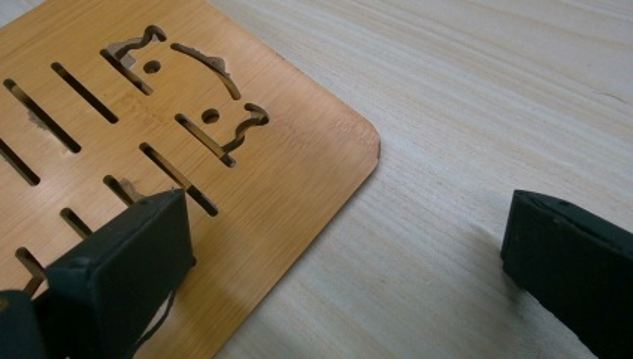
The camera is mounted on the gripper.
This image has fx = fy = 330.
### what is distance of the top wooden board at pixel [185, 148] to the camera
Approx. 10.8 centimeters

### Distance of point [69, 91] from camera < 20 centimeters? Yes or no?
Yes

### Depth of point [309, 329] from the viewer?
Approx. 9.2 centimeters

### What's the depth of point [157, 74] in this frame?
Approx. 11.7 centimeters

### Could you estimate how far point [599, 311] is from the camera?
Approx. 6.0 centimeters

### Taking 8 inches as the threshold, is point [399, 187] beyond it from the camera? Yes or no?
No

